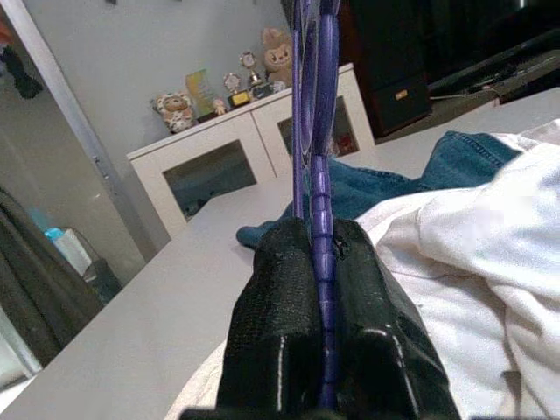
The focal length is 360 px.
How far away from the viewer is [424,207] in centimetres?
21.0

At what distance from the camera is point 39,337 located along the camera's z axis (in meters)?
1.129

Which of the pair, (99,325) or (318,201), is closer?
(318,201)

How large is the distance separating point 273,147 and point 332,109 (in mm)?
1020

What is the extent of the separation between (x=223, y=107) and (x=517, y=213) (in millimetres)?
1192

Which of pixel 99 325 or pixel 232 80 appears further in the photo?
pixel 232 80

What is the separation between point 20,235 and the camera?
107.6 cm

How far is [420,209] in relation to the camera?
0.214 metres

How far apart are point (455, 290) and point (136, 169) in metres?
0.935

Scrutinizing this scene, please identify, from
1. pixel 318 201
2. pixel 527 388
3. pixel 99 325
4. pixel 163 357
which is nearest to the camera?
pixel 318 201

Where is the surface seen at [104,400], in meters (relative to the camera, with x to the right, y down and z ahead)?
(-0.163, 0.172, 0.323)

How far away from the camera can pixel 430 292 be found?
0.199 meters

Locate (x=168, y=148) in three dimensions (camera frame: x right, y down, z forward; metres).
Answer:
(-0.320, -0.174, 0.989)

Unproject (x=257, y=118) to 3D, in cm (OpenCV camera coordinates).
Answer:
(-7.6, -27.3, 105.5)

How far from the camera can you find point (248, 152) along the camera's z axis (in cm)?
106.3

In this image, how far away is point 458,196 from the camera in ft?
0.652

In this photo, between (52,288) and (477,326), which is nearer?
(477,326)

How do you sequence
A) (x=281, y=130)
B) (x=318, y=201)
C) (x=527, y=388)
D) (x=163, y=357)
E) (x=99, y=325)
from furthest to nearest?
1. (x=281, y=130)
2. (x=99, y=325)
3. (x=163, y=357)
4. (x=527, y=388)
5. (x=318, y=201)

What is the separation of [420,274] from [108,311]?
1.524 ft

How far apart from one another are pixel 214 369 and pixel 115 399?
10.5cm

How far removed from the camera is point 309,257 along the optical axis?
0.073 metres

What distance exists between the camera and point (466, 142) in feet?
1.215

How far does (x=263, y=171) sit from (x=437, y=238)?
916 millimetres
